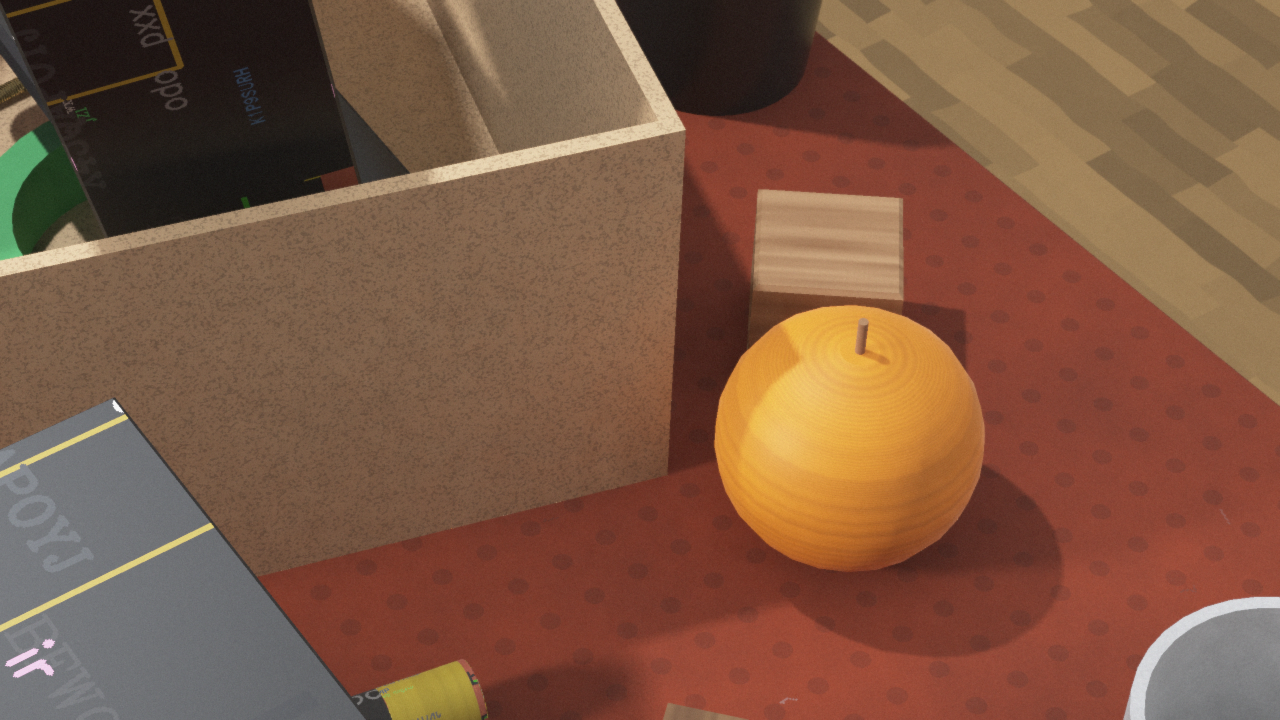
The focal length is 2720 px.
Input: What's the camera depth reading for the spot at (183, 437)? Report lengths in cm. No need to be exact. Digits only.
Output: 64
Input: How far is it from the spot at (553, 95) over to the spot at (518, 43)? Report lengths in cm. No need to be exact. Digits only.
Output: 3
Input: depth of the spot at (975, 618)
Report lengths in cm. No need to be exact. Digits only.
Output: 68
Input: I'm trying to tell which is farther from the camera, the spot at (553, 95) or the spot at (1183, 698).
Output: spot at (553, 95)
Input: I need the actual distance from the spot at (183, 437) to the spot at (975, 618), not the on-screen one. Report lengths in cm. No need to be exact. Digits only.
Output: 20
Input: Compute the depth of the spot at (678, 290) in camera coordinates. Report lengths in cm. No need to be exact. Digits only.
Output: 76
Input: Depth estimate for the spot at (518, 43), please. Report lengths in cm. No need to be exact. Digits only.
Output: 74
